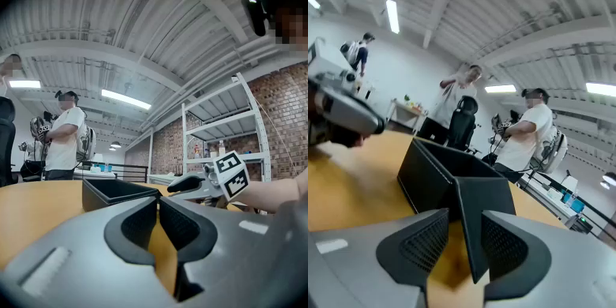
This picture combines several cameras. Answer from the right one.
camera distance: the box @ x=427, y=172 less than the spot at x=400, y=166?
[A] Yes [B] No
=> A
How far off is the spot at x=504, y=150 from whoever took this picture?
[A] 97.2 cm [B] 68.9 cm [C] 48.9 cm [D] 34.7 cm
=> A
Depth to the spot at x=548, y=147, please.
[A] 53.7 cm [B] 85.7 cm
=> B
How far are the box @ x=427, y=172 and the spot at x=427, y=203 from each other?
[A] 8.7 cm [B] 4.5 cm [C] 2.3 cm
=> B
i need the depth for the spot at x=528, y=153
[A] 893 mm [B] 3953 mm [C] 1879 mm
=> A
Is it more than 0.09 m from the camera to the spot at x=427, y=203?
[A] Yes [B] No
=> A
